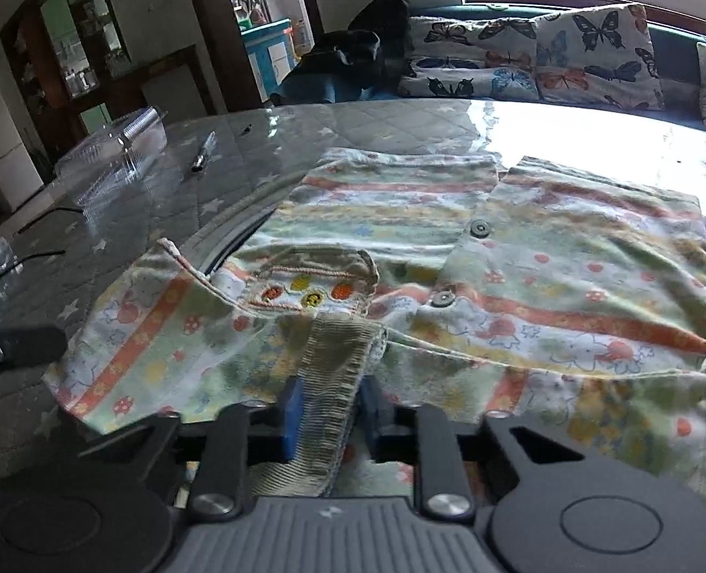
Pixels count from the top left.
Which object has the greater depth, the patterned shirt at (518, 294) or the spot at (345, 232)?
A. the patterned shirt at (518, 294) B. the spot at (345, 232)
B
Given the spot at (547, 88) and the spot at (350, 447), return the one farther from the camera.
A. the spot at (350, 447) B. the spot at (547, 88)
B
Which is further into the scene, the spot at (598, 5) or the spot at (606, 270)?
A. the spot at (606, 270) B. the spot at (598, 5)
B
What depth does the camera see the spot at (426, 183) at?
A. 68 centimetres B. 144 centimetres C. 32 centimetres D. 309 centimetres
C
